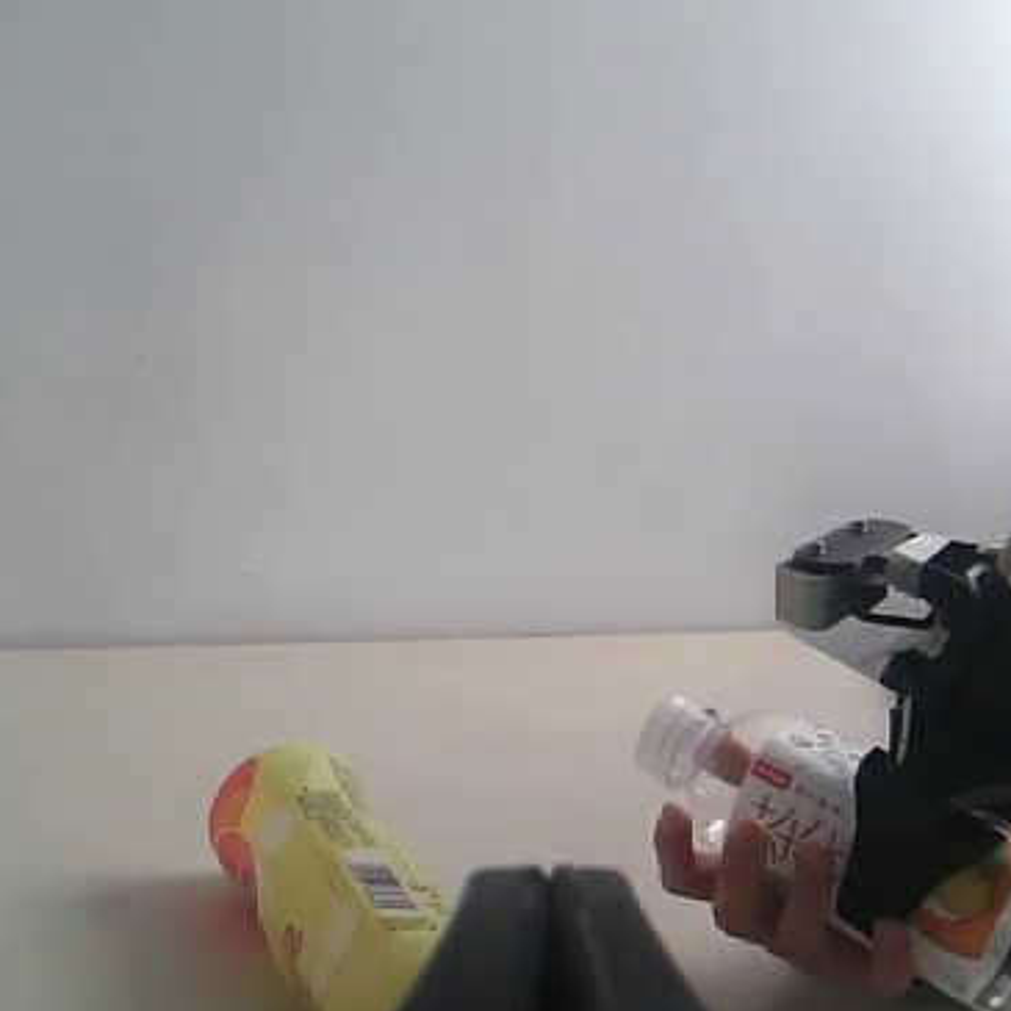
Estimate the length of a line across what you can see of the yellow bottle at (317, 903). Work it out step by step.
Real size: about 5.8 cm
Edges: (265, 932), (409, 854)
Apparent size = sqrt((409 - 265)^2 + (932 - 854)^2) = 164 px
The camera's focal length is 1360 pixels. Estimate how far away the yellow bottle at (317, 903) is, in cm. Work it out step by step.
Distance from the camera = focal length * real size / apparent size = 1360 * 5.8 / 164 = 48.1 cm
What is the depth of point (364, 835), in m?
0.517
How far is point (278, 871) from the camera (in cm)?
51.0
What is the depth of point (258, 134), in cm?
69.8
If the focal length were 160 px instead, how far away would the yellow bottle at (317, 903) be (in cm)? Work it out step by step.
Distance from the camera = focal length * real size / apparent size = 160 * 5.8 / 164 = 5.7 cm
